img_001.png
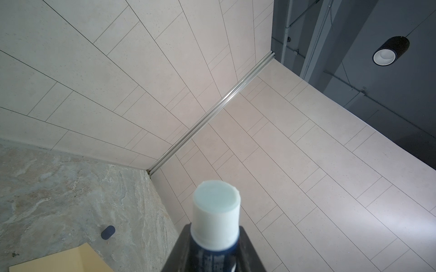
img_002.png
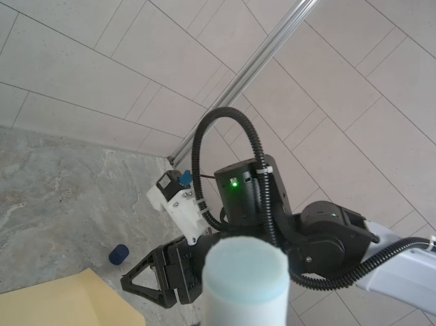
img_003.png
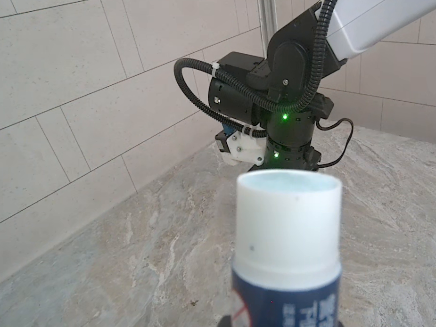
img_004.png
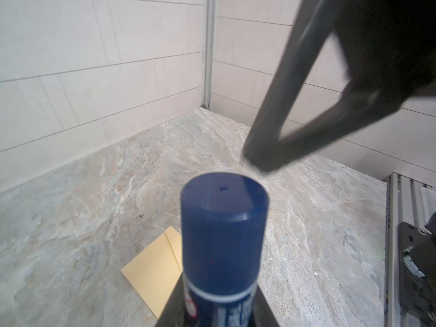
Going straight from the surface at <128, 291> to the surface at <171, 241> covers 97 mm.
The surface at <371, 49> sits 77 mm from the camera.
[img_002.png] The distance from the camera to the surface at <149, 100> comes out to 734 mm.
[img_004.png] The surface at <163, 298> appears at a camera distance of 270 mm.
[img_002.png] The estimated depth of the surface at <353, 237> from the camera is 254 mm.
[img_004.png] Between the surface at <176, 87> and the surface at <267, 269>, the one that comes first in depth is the surface at <267, 269>.
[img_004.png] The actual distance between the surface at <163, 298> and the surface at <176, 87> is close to 655 mm.
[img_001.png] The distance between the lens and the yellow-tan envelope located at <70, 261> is 334 mm.
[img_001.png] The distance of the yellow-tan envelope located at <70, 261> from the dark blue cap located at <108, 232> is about 96 mm.
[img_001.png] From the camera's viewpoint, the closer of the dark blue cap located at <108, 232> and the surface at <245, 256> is the surface at <245, 256>.
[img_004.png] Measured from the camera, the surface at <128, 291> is 274 mm away.
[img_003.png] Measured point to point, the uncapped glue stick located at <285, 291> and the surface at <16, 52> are 577 mm apart.
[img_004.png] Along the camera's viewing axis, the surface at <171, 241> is 340 mm out.
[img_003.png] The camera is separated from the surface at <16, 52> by 519 mm.
